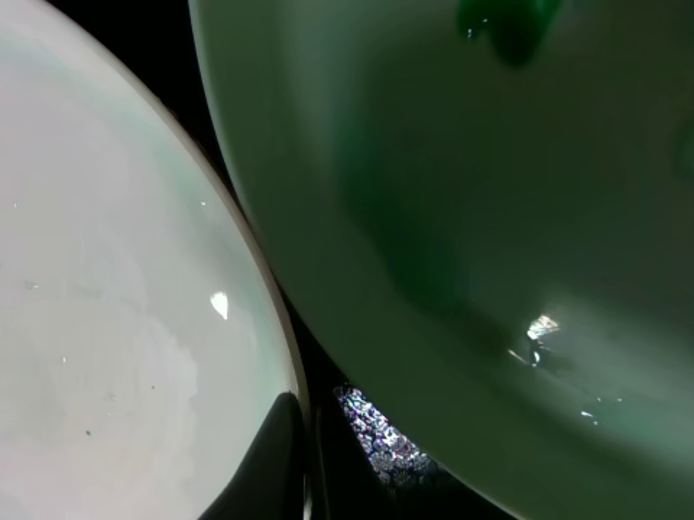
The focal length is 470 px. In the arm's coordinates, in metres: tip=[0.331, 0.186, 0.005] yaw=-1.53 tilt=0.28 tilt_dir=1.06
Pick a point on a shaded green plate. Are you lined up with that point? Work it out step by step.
Shaded green plate: at (534, 215)
Where the gripper would land: (306, 407)
Error right in the image ~ 0.040 m
Error up in the image ~ 0.045 m
Image right, in the arm's axes = (cos(yaw), sin(yaw)) = (cos(-1.53), sin(-1.53)) = (0.041, -0.999)
Image up, in the arm's axes = (-sin(yaw), cos(yaw)) = (0.999, 0.041)
Move = error right * image right + error up * image up = 0.040 * (0.041, -0.999) + 0.045 * (0.999, 0.041) = (0.047, -0.038) m
Target = tip + move = (0.331, 0.186) + (0.047, -0.038) = (0.378, 0.148) m
Distance to move = sqrt(0.047**2 + (-0.038)**2) = 0.060 m
Lined up (within 0.02 m)? 0.060 >= 0.02, so no
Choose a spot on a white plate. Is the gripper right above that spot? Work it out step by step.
White plate: at (57, 260)
Where the gripper would land: (306, 407)
Error right in the image ~ -0.059 m
Error up in the image ~ 0.029 m
Image right, in the arm's axes = (cos(yaw), sin(yaw)) = (cos(-1.53), sin(-1.53)) = (0.041, -0.999)
Image up, in the arm's axes = (-sin(yaw), cos(yaw)) = (0.999, 0.041)
Move = error right * image right + error up * image up = -0.059 * (0.041, -0.999) + 0.029 * (0.999, 0.041) = (0.027, 0.060) m
Target = tip + move = (0.331, 0.186) + (0.027, 0.060) = (0.358, 0.246) m
Distance to move = sqrt(0.027**2 + 0.060**2) = 0.066 m
Lined up (within 0.02 m)? 0.066 >= 0.02, so no
